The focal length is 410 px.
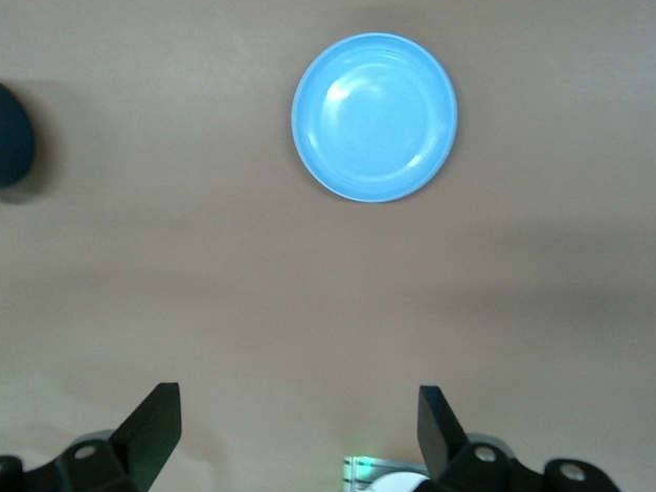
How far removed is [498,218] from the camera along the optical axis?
0.531 m

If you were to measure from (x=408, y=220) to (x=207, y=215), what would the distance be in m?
0.286

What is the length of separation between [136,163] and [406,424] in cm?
57.1

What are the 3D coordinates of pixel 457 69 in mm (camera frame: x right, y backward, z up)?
(157, -487, 214)

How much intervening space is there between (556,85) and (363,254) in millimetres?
316

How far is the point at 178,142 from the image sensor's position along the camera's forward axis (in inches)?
22.19

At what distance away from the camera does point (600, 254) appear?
20.68 inches

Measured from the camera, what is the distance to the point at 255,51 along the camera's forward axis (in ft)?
1.689

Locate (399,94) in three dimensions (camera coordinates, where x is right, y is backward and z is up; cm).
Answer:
(8.8, -49.9, 18.7)

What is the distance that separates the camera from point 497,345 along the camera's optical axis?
582 mm

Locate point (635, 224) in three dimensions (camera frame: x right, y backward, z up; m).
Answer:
(0.392, -0.509, 0.027)

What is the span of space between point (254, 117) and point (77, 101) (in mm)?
258

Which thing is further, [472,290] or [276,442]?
[276,442]

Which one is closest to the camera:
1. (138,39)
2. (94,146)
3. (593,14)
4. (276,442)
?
(593,14)

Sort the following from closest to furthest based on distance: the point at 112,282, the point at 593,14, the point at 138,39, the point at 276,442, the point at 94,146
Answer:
1. the point at 593,14
2. the point at 138,39
3. the point at 94,146
4. the point at 112,282
5. the point at 276,442

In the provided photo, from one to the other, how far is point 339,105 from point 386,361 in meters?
0.376

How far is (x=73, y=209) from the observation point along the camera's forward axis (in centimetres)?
61.6

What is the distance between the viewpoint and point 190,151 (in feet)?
1.852

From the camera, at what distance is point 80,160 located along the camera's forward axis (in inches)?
23.28

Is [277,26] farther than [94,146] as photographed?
No

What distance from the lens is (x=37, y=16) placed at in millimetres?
541

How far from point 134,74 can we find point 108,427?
607mm

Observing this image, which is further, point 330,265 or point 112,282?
point 112,282
